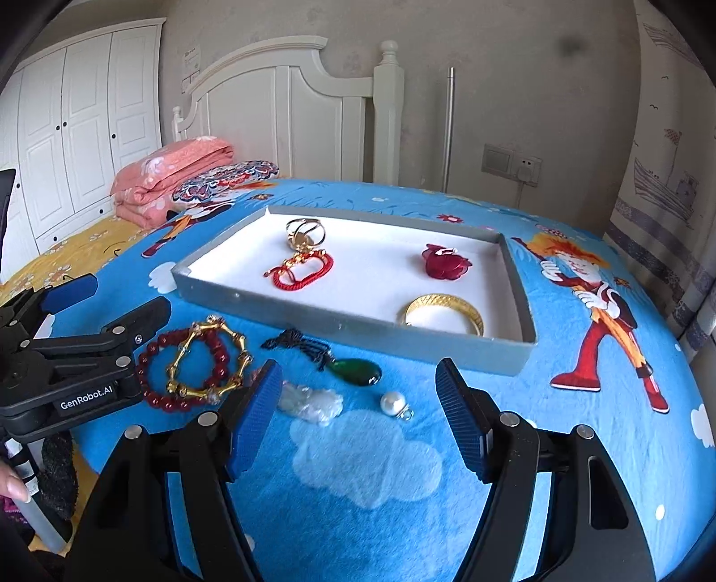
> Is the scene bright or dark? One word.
Bright
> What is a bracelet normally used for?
It is worn around the wrist as jewelry.
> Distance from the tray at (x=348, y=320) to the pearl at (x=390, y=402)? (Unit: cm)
Roughly 5.6 cm
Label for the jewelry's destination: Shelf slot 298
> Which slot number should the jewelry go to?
Slot 298
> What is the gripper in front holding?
Nothing, its jaws are open
